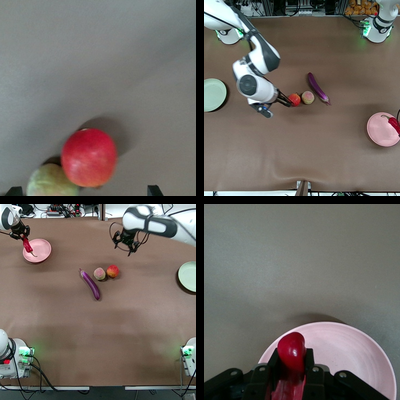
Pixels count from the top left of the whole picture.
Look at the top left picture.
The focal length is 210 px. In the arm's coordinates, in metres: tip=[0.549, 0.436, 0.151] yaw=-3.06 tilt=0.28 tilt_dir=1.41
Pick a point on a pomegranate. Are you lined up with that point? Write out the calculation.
Pomegranate: pixel (88, 156)
Going straight down, the gripper lands at: (98, 113)
Error right in the picture ~ -0.009 m
Error up in the picture ~ -0.035 m
Picture right, in the arm's axes = (cos(yaw), sin(yaw)) = (cos(-3.06), sin(-3.06)) = (-0.997, -0.082)
Picture up, in the arm's axes = (-sin(yaw), cos(yaw)) = (0.082, -0.997)
Move = error right * picture right + error up * picture up = -0.009 * (-0.997, -0.082) + (-0.035) * (0.082, -0.997) = (0.006, 0.036) m
New position = tip + move = (0.549, 0.436) + (0.006, 0.036) = (0.555, 0.472) m
Length of the move = sqrt(0.006**2 + 0.036**2) = 0.036 m
Lined up (within 0.02 m)? 0.036 >= 0.02, so no
